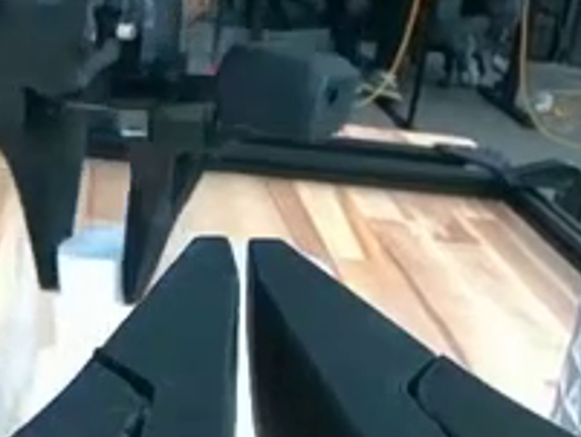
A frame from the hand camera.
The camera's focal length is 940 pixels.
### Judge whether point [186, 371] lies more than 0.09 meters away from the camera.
No.

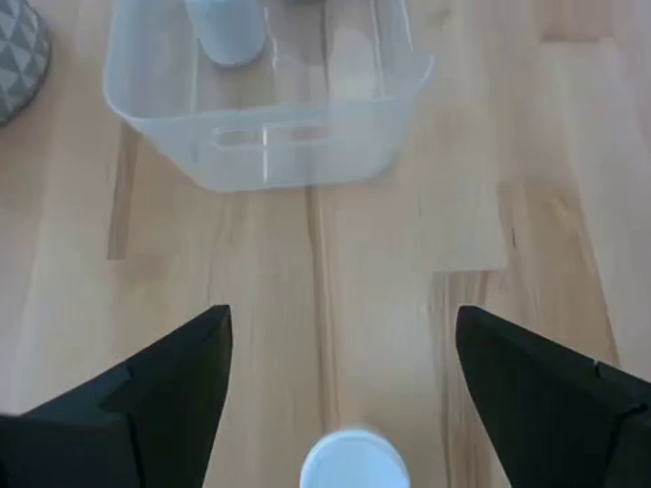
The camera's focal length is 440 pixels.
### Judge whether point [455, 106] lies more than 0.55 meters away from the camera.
No.

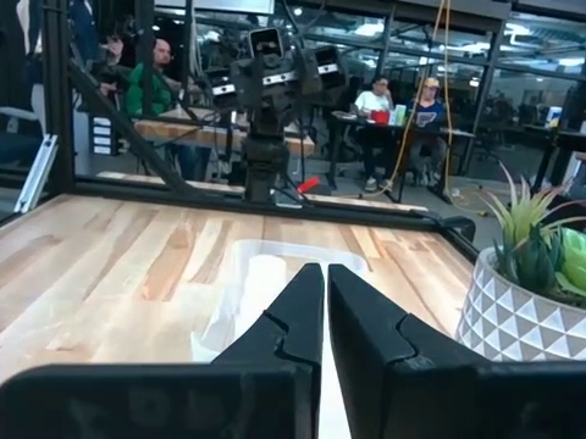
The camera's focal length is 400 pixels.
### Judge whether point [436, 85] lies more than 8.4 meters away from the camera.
No.

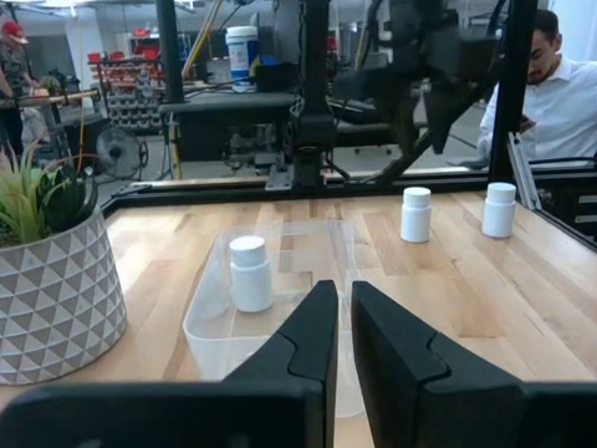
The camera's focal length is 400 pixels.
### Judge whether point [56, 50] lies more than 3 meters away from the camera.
Yes.

